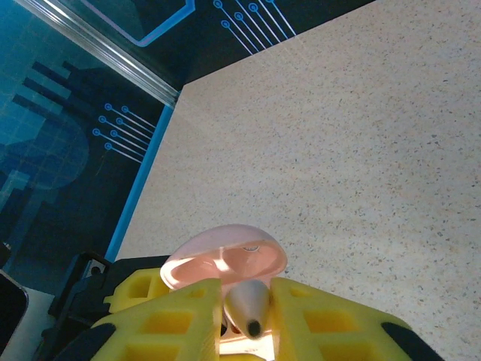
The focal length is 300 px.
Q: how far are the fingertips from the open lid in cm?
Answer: 1.7
